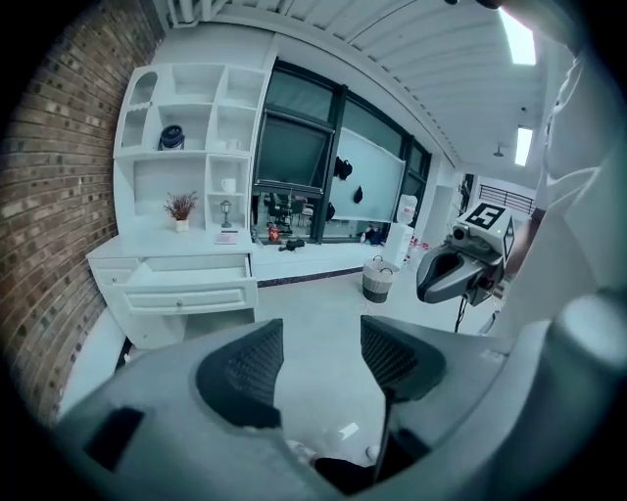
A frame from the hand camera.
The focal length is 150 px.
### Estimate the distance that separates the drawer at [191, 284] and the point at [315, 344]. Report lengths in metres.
0.971

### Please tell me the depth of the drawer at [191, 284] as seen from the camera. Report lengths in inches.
16.9

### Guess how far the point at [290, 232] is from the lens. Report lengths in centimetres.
200.3

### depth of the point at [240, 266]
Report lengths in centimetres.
77.4

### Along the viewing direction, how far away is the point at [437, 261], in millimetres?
191

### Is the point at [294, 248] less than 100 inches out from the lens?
yes

